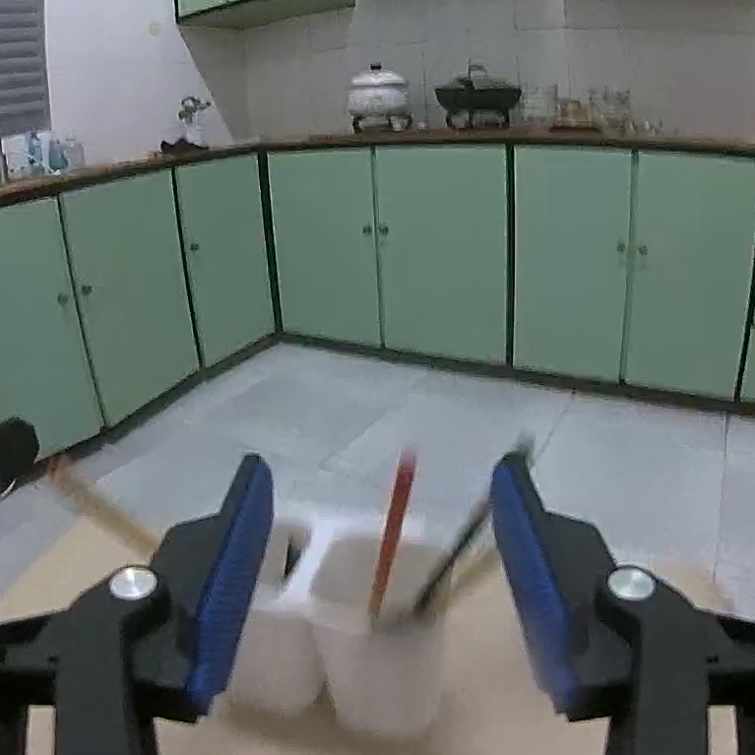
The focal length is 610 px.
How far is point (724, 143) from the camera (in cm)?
137.3
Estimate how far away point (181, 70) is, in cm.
235.5
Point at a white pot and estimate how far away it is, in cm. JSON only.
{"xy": [378, 93], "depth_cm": 204.6}
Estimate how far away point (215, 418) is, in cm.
179.0
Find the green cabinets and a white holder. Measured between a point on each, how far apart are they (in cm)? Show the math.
Green cabinets: at (460, 260), depth ≈ 187.9 cm
White holder: at (351, 624), depth ≈ 26.6 cm
Offset in the image plane ≈ 43.1 cm
Depth offset = 187.9 - 26.6 = 161.3 cm
Total distance = √(offset in the image plane² + depth offset²) = √(43.1² + 161.3²) = 167.0 cm
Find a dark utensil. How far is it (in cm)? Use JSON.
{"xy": [441, 574], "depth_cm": 25.6}
